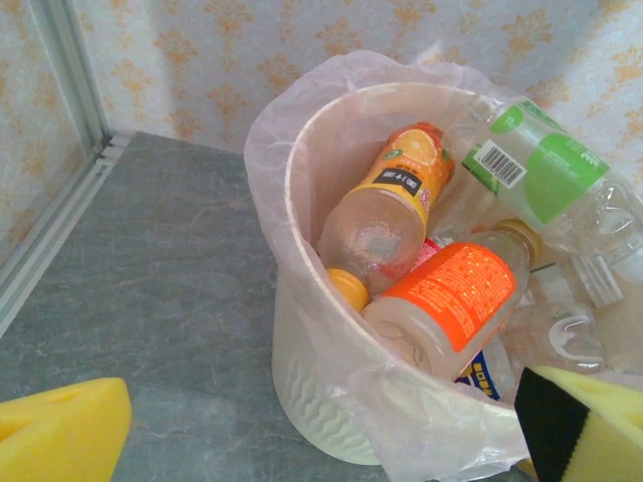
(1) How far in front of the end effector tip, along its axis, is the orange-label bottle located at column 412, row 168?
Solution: About 20.9 centimeters, forward only.
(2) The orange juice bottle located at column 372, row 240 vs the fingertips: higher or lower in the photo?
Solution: In the photo, the orange juice bottle located at column 372, row 240 appears higher than the fingertips.
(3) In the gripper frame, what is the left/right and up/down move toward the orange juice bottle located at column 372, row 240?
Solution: It's 3.1 centimeters right and 3.6 centimeters down in the gripper's frame.
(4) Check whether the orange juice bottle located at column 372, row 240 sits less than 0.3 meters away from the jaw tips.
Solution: yes
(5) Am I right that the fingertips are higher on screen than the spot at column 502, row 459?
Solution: Yes.
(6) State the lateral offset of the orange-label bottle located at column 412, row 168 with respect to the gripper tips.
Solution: Should be 6.4 centimeters right.
